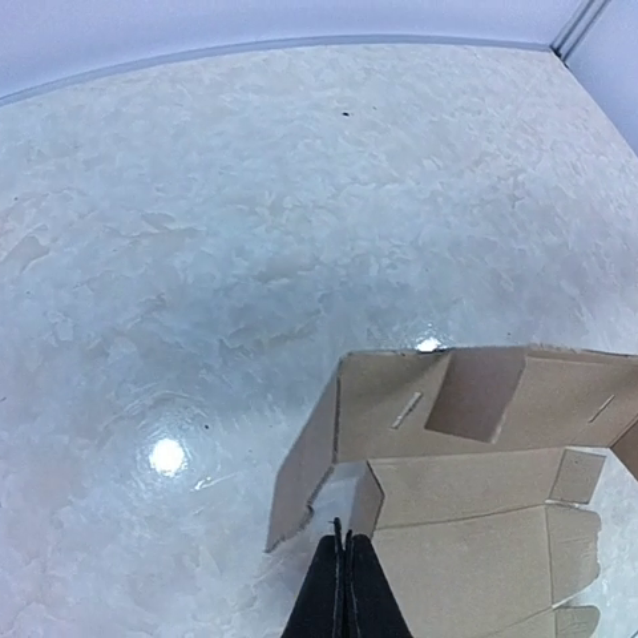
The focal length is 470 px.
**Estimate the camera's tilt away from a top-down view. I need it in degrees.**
26

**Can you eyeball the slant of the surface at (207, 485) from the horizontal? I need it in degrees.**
0

